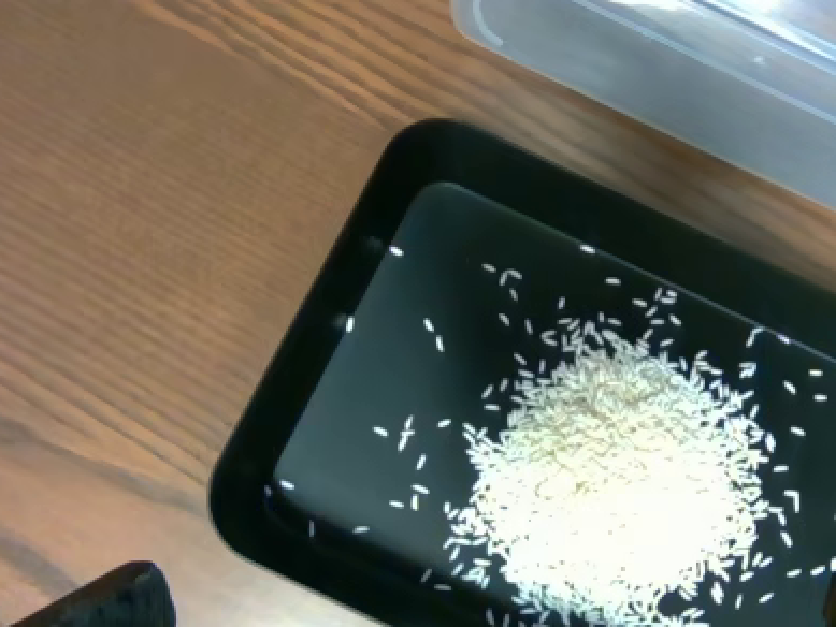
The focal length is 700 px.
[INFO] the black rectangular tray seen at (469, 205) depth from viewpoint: 32 centimetres
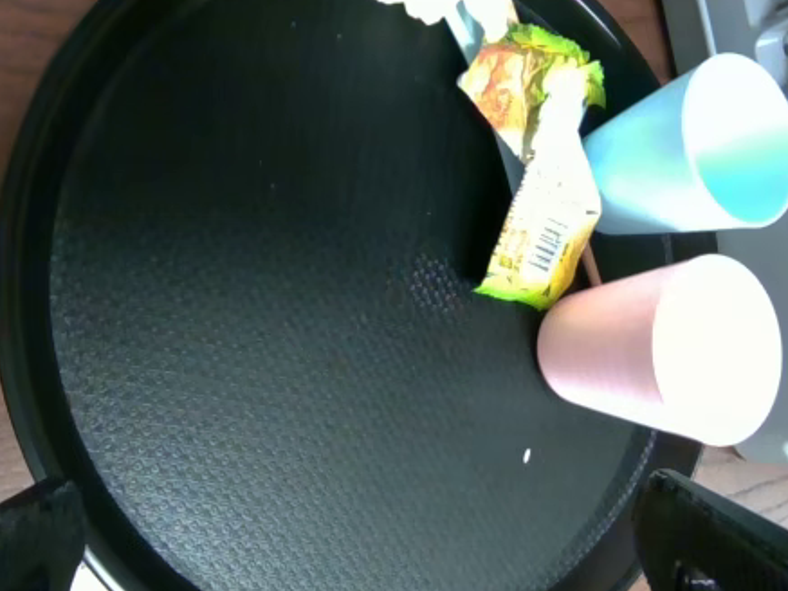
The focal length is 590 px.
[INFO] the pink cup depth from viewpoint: 22 centimetres
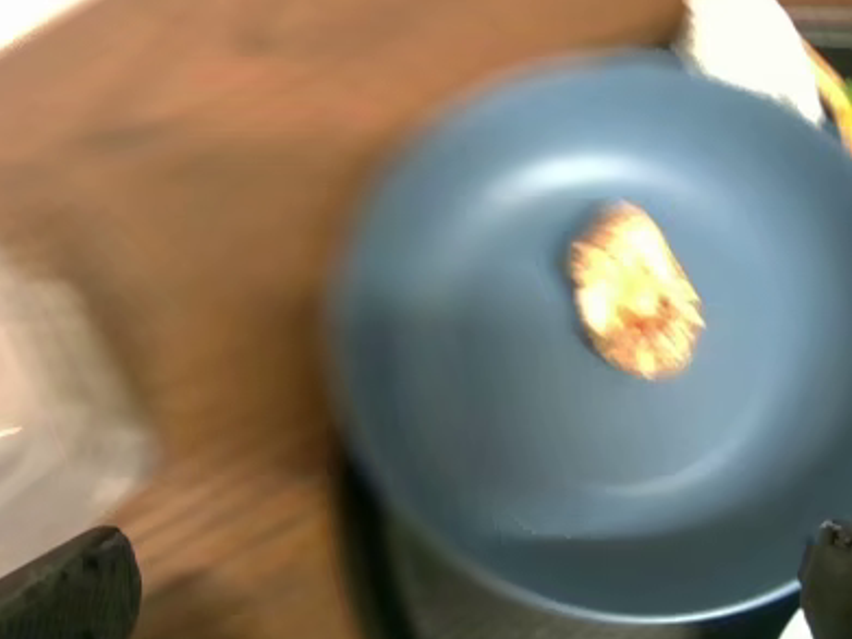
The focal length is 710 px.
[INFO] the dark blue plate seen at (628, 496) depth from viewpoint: 26 centimetres
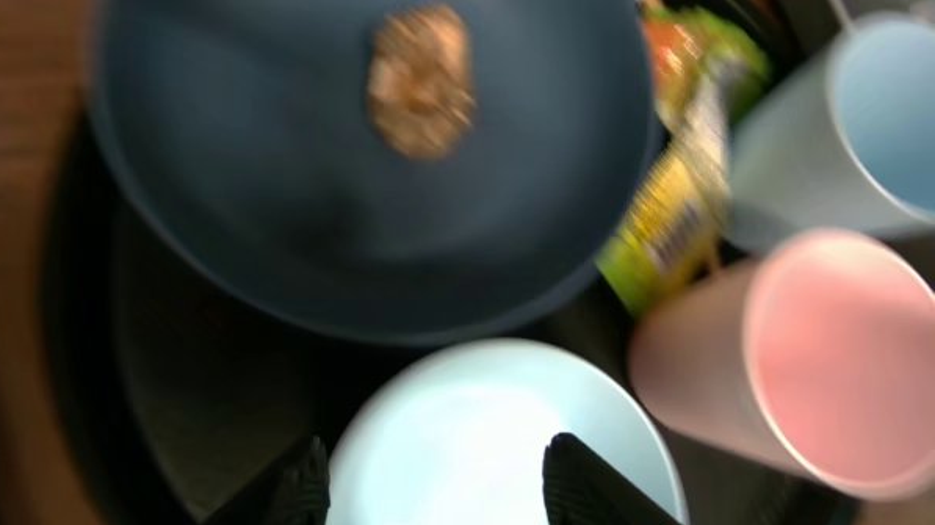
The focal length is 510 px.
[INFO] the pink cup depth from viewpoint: 17 centimetres
